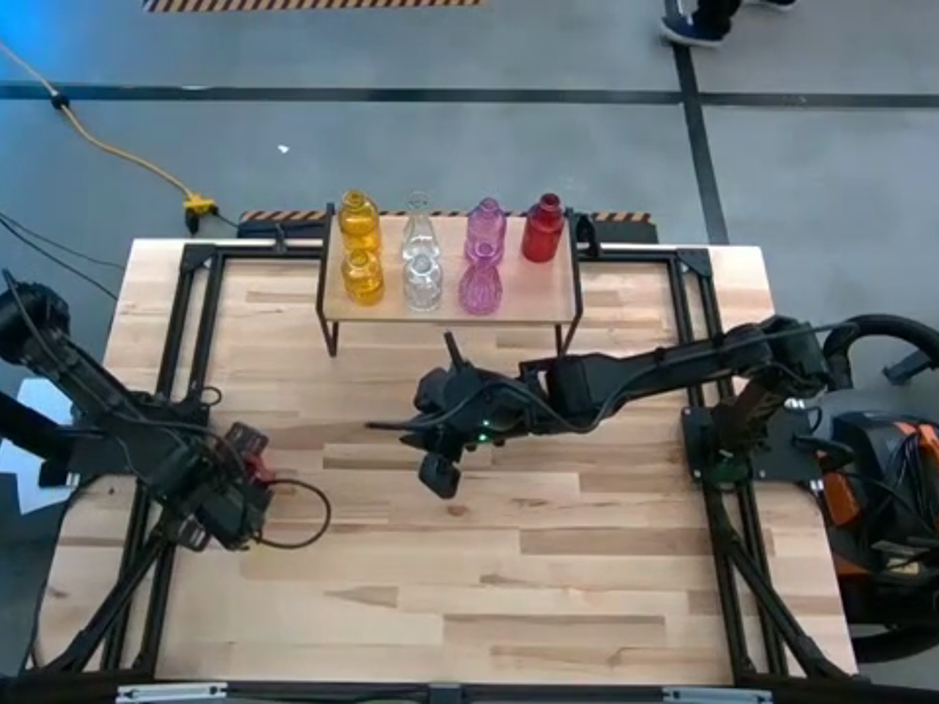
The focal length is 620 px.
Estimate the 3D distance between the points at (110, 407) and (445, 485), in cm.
38.1
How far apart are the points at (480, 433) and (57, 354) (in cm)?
47.2
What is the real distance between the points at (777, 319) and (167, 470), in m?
0.690
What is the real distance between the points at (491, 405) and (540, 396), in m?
0.067
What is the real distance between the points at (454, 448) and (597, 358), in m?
0.204
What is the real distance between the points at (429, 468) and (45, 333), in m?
0.442
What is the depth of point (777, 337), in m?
0.687
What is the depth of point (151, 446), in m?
0.691
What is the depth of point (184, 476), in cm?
70.1
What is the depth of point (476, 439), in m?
0.738
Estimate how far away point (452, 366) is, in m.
0.803
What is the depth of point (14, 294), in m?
0.706
